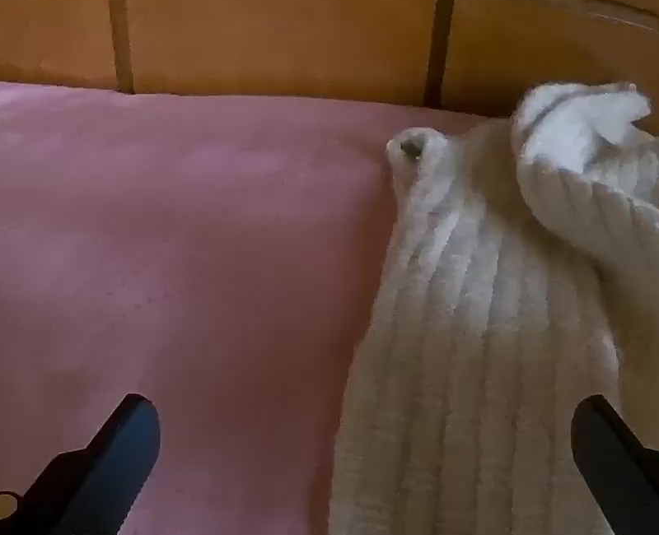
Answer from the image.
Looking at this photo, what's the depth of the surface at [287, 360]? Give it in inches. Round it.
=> 9
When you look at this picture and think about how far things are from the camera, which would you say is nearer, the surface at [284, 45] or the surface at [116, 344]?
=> surface at [116, 344]
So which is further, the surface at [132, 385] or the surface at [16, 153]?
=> surface at [16, 153]
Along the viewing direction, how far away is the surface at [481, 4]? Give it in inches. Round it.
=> 20
